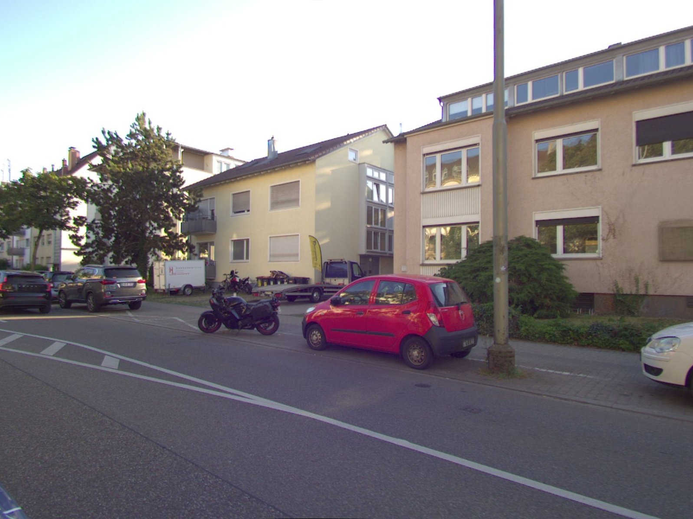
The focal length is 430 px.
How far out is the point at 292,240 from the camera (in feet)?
84.3

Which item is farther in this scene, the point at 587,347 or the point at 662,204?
the point at 662,204

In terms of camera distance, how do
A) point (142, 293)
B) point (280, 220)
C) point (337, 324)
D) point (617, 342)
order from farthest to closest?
point (280, 220) → point (142, 293) → point (617, 342) → point (337, 324)

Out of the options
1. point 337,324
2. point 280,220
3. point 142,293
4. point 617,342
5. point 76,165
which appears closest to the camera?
point 337,324

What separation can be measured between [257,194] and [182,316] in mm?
13798

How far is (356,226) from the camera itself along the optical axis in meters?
27.6

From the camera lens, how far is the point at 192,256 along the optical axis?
32.1 meters

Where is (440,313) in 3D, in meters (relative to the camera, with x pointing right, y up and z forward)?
(1.51, -0.85, 7.10)

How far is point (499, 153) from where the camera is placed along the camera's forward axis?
7105 millimetres

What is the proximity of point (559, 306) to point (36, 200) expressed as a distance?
25.4 m

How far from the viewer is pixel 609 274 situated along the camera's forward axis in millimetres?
15686

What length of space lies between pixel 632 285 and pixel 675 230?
211 cm

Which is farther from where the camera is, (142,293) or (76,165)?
(76,165)

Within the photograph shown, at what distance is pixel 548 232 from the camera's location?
22.0m

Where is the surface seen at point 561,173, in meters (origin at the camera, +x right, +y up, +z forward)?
(8.05, 3.15, 16.80)

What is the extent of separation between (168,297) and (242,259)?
21.0 ft

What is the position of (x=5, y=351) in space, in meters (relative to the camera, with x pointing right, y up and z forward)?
(-6.29, -1.65, 7.60)

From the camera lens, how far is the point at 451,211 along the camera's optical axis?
18320mm

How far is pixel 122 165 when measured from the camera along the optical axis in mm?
26460

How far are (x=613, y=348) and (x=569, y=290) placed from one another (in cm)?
522

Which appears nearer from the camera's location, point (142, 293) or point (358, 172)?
point (142, 293)

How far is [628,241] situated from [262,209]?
19363 millimetres

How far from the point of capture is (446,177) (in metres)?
21.3
